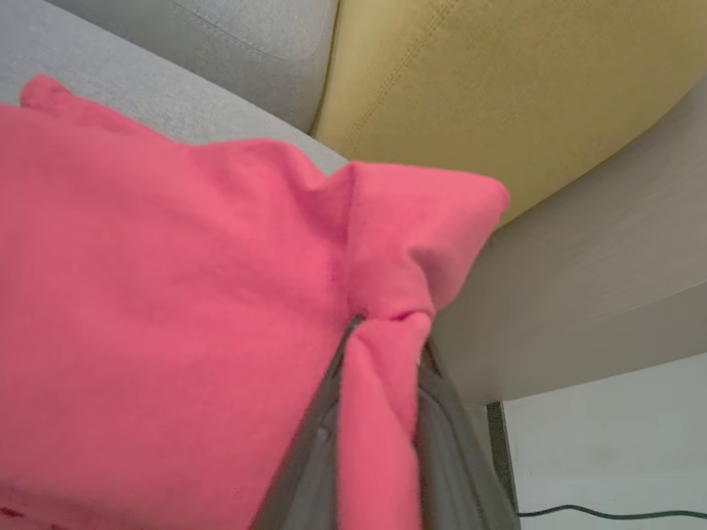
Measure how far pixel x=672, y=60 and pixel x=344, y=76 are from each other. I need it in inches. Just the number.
13.6
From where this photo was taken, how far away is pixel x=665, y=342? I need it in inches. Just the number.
17.9
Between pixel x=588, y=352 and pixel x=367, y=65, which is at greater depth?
pixel x=588, y=352
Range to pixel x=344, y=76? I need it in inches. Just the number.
17.8
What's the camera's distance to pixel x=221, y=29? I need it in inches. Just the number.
16.2
